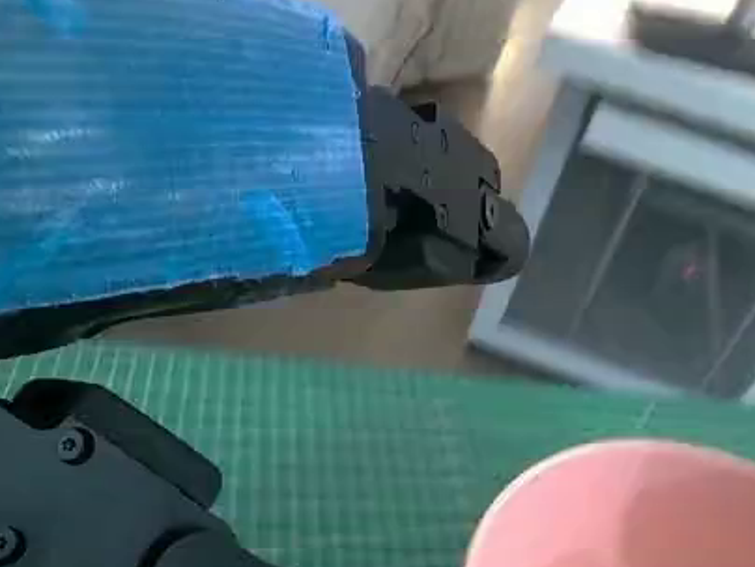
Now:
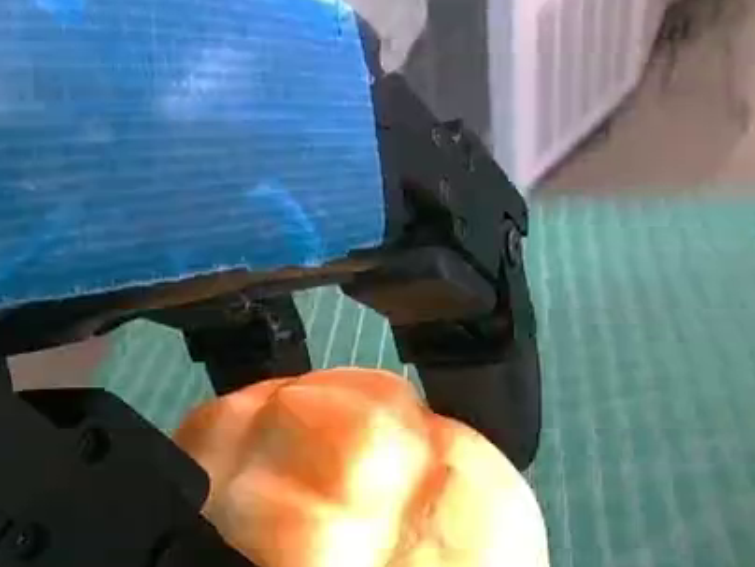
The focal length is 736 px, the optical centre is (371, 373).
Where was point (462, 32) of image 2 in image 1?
hidden
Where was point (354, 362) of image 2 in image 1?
hidden
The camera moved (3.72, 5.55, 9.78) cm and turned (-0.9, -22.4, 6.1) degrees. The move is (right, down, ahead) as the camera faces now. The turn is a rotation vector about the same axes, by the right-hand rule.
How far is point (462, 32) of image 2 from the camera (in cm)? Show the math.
In image 1: hidden, so can't triangulate
Estimated depth ≈ 127.6 cm
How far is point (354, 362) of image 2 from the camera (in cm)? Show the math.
In image 1: hidden, so can't triangulate
Estimated depth ≈ 25.9 cm
